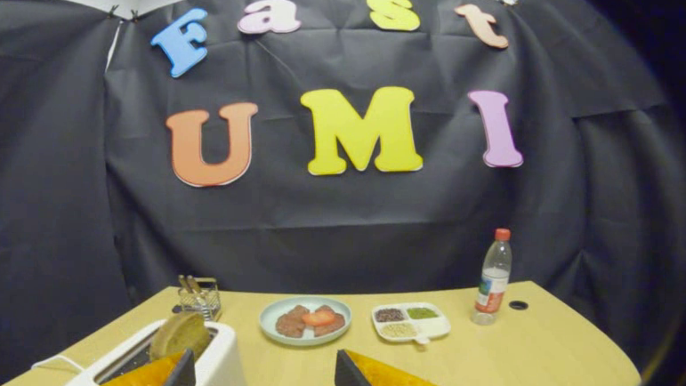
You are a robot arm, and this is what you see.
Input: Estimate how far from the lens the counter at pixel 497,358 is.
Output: The scene depth at the counter at pixel 497,358 is 39.1 cm.
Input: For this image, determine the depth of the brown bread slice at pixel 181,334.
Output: Seen from the camera, the brown bread slice at pixel 181,334 lies at a depth of 19.4 cm.
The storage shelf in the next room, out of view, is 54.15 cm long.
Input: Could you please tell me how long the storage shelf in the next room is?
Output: 54.15 cm
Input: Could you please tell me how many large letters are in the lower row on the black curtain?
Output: Three letters
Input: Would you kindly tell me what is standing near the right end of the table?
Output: It is a clear plastic bottle with a red cap.
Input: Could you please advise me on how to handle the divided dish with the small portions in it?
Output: Keep it level to avoid spilling
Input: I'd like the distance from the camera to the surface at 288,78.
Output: Looking through the camera, the surface at 288,78 is about 88.8 cm away.
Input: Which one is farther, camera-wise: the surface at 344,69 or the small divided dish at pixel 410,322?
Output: Measured from the camera, the farther of the surface at 344,69 and the small divided dish at pixel 410,322 is the surface at 344,69.
